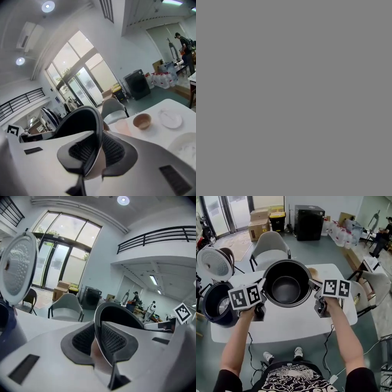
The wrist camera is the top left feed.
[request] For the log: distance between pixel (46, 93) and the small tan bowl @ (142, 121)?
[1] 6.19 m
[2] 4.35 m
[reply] 1
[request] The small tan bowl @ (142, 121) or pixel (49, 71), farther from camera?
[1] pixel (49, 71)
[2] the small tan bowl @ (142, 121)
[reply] 1
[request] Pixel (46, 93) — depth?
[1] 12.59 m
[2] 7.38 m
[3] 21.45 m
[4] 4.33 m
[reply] 4
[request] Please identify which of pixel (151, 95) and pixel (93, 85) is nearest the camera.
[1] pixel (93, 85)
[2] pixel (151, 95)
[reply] 2
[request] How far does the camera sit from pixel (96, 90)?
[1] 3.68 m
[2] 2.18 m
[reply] 1
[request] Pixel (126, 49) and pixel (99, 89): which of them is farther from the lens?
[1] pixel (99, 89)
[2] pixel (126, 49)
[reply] 1
